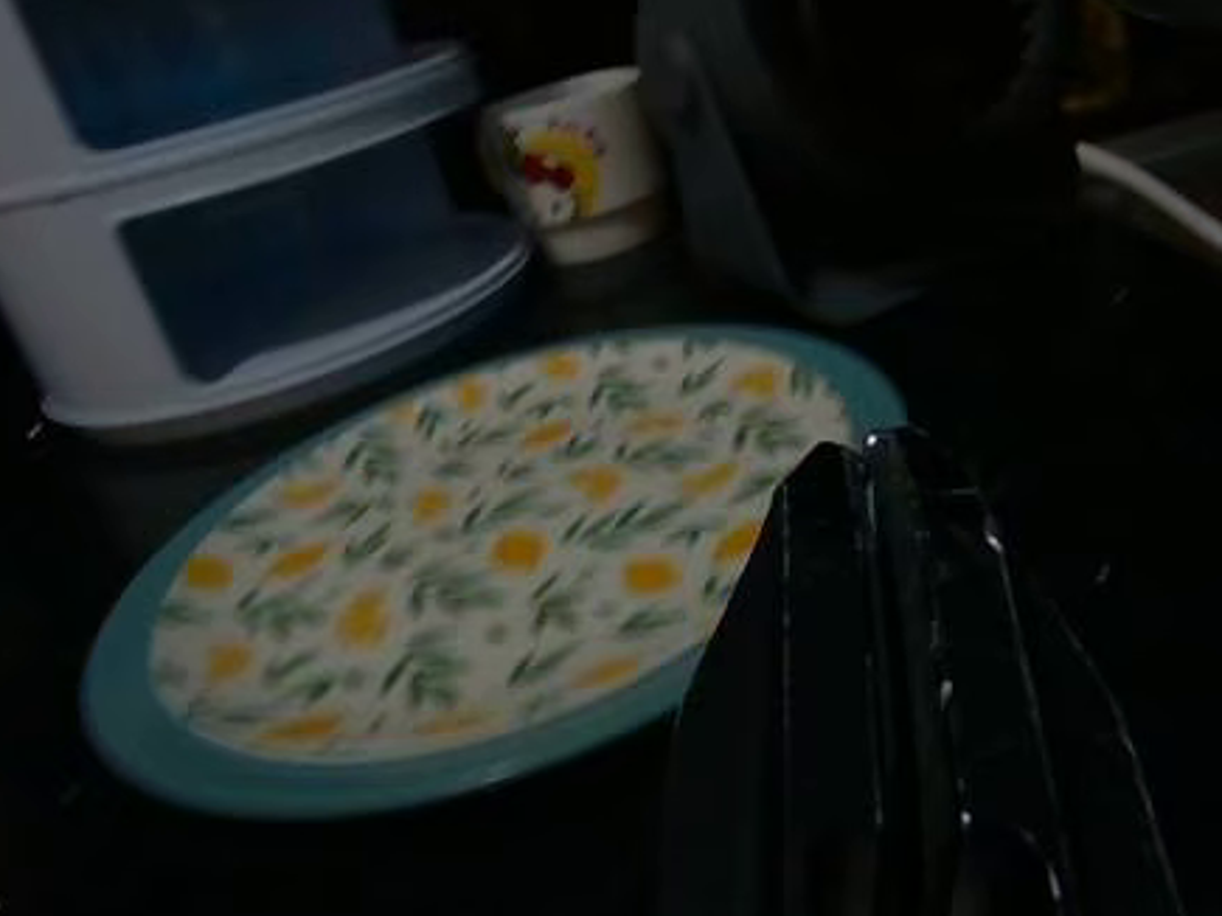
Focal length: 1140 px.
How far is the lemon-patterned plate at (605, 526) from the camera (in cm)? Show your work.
Real size ≈ 20.8 cm
Edges: (94, 737), (897, 406)
Size in the image = sqrt((897 - 94)^2 + (737 - 406)^2) = 869 px
Depth = focal length * real size / size in the image = 1140 * 20.8 / 869 = 27.3 cm
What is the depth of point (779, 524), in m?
0.091
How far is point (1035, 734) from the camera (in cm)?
6.8
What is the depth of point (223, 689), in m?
0.267
